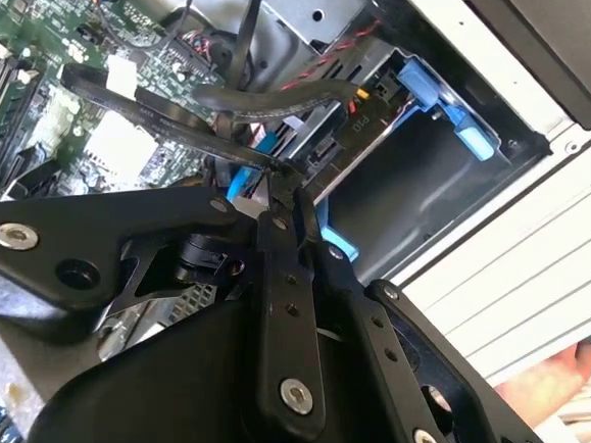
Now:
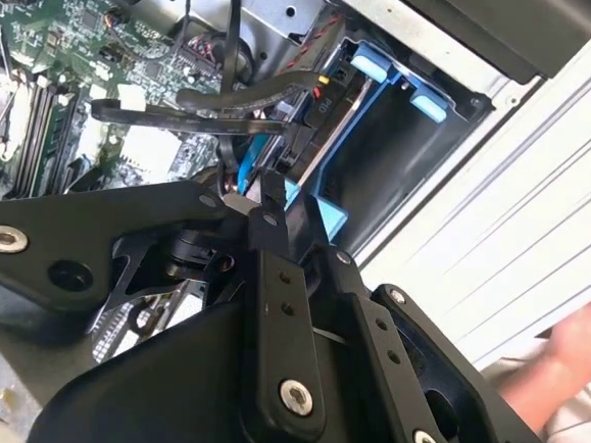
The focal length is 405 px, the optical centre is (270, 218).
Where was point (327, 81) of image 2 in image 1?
[366, 96]
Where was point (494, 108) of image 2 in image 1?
[551, 153]
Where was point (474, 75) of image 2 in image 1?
[537, 112]
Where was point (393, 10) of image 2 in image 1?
[465, 24]
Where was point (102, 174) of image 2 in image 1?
[59, 168]
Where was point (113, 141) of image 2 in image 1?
[78, 133]
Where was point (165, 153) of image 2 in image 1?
[138, 155]
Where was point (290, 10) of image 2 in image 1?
[317, 14]
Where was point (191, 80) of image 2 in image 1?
[181, 77]
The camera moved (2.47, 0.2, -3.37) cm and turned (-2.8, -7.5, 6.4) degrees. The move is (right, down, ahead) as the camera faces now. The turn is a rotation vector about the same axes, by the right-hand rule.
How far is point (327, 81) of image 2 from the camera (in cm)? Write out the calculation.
Match in image 1: (366, 96)
Lens distortion: small
With the camera's turn undone = (366, 96) rotated by (2.8, 7.5, -6.4) degrees = (410, 55)
Parallax in x = 410 - 327 = 83 px
Pixels from centre = 410 - 270 = 140 px
Depth = (focal length * move right - pixels from centre * move ahead) / parallax = (405 * 2.47 - 140 * (-3.37)) / 83 = (1000.35 - (-471.8)) / 83 = 1472.15 / 83 = 17.7 cm
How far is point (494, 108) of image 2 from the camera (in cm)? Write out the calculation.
Match in image 1: (551, 153)
Lens distortion: small
With the camera's turn undone = (551, 153) rotated by (2.8, 7.5, -6.4) degrees = (630, 86)
Parallax in x = 630 - 494 = 136 px
Pixels from centre = 630 - 270 = 360 px
Depth = (focal length * move right - pixels from centre * move ahead) / parallax = (405 * 2.47 - 360 * (-3.37)) / 136 = (1000.35 - (-1213.2)) / 136 = 2213.55 / 136 = 16.3 cm
